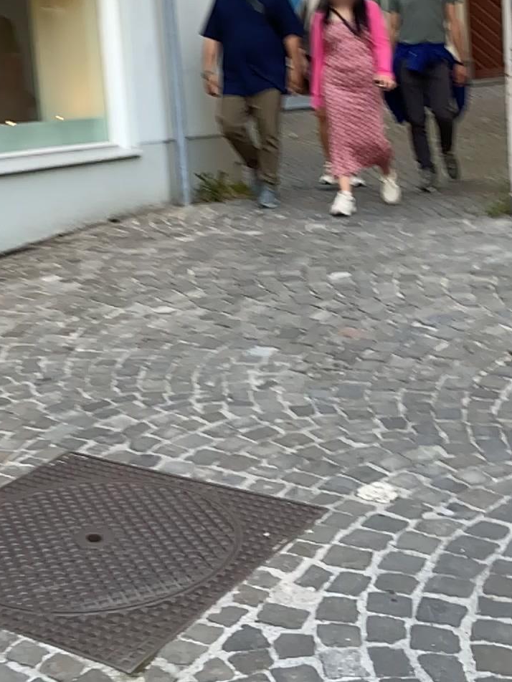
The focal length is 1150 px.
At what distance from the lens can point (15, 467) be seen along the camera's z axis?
10.4 ft

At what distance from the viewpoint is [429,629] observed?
2306 mm

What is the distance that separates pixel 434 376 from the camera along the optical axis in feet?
12.4

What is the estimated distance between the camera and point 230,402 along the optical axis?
143 inches

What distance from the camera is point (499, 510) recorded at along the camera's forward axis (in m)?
2.81

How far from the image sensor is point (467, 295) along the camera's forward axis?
4671mm

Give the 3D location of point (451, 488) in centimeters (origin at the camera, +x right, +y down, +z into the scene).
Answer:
(48, 36, 294)

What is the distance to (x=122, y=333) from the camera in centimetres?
444

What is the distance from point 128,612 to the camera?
2389 millimetres

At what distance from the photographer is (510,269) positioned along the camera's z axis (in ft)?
16.6

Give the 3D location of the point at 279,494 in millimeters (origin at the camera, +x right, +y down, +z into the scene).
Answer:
(55, 384, 2955)
